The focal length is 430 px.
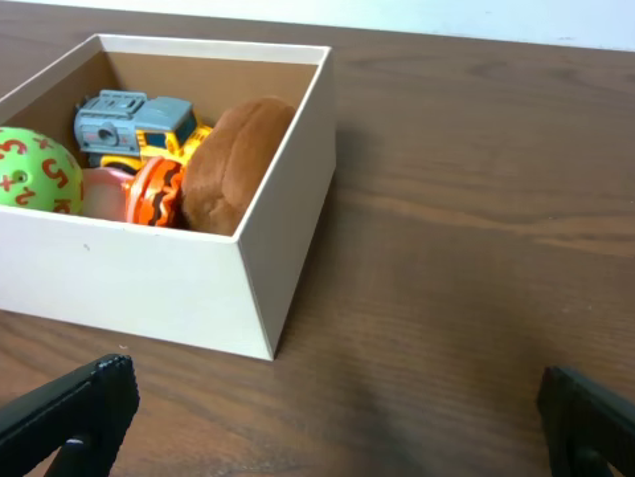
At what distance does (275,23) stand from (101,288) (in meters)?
0.497

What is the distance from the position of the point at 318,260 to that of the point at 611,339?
0.186m

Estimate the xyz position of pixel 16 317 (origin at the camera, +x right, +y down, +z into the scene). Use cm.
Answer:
(-19.4, 5.1, 28.2)

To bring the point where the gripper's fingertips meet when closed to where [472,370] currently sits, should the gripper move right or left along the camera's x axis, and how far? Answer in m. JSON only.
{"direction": "right", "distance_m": 0.084}

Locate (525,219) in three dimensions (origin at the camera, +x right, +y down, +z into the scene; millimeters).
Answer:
(156, -14, 314)

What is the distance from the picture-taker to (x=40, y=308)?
0.267 m

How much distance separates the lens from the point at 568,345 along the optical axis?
0.797 feet

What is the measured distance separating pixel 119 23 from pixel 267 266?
0.584 meters

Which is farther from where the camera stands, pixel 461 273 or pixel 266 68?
pixel 266 68

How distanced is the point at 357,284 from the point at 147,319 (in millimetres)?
129

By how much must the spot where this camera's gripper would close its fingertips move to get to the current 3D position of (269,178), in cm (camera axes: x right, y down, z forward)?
(-2.5, -6.2, 10.4)

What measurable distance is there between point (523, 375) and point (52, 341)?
27.9cm

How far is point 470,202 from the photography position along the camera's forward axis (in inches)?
12.99

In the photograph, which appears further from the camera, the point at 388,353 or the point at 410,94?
the point at 410,94

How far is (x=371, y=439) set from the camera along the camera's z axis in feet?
0.707

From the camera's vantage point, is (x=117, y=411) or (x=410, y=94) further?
(x=410, y=94)

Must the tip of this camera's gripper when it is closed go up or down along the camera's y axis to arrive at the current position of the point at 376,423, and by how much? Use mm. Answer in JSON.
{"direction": "down", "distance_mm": 61}

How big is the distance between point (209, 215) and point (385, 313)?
123mm

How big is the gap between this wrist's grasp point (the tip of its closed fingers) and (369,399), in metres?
0.146

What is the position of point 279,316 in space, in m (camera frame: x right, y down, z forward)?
(-0.022, 0.045, 0.251)

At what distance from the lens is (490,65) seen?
48.5cm

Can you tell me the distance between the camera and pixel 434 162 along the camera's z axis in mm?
367

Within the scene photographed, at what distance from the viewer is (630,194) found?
1.067 ft

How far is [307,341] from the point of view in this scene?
25.7cm

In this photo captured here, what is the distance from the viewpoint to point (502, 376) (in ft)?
0.764

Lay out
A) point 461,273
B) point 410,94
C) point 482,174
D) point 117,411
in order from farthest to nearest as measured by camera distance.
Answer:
1. point 410,94
2. point 482,174
3. point 461,273
4. point 117,411

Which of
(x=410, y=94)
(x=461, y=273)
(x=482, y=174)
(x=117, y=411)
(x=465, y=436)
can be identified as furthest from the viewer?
(x=410, y=94)
